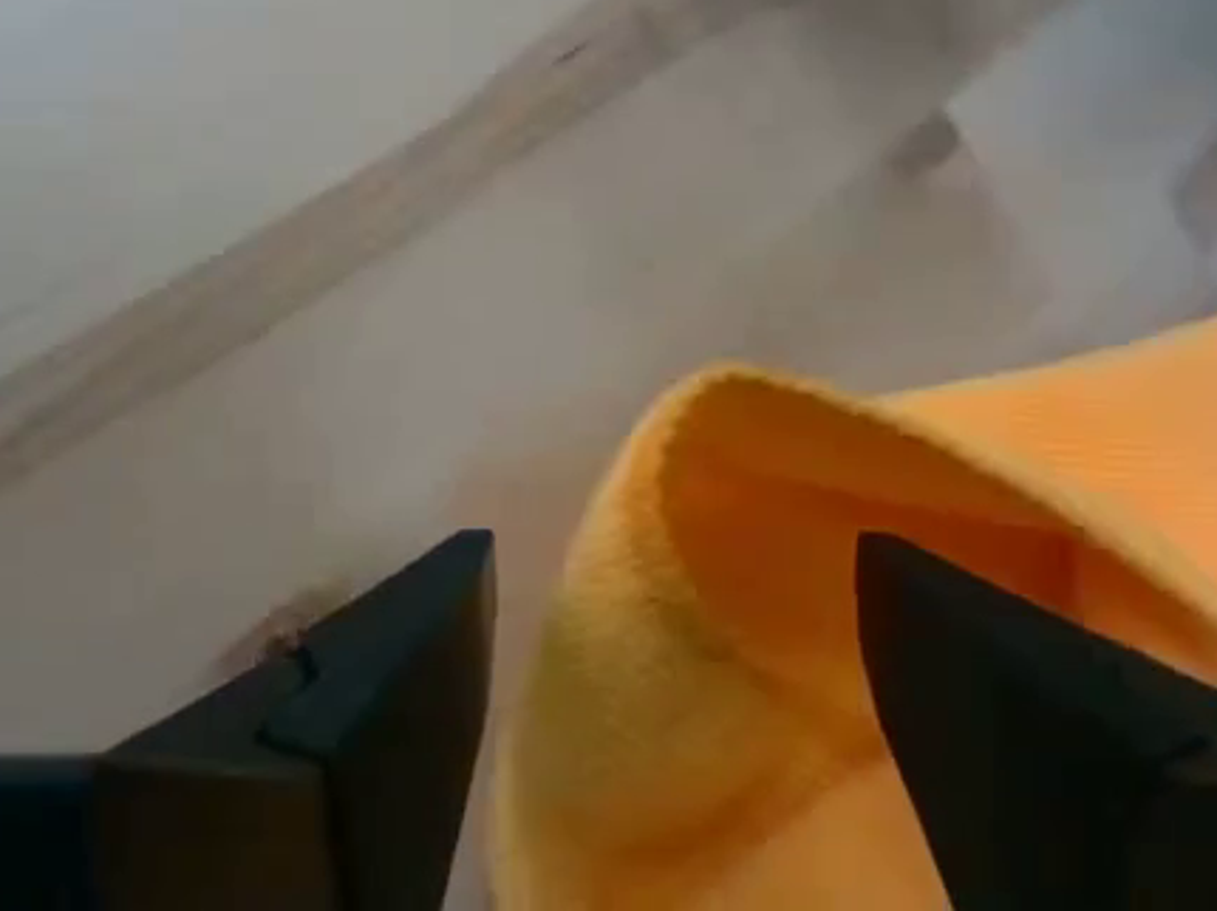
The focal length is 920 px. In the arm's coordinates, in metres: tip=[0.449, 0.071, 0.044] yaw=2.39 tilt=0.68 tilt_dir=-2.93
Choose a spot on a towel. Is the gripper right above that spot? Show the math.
Towel: at (1212, 485)
Where the gripper would land: (678, 570)
Gap right in the picture ~ 0.093 m
Gap up in the picture ~ 0.015 m
Picture right, in the arm's axes = (cos(yaw), sin(yaw)) = (cos(2.39), sin(2.39)) = (-0.731, 0.683)
Picture up, in the arm's axes = (-sin(yaw), cos(yaw)) = (-0.683, -0.731)
Move = gap right * picture right + gap up * picture up = 0.093 * (-0.731, 0.683) + 0.015 * (-0.683, -0.731) = (-0.078, 0.053) m
New position = tip + move = (0.449, 0.071) + (-0.078, 0.053) = (0.371, 0.124) m
Length of the move = sqrt((-0.078)**2 + 0.053**2) = 0.094 m
Lined up (within 0.02 m)? 0.094 >= 0.02, so no
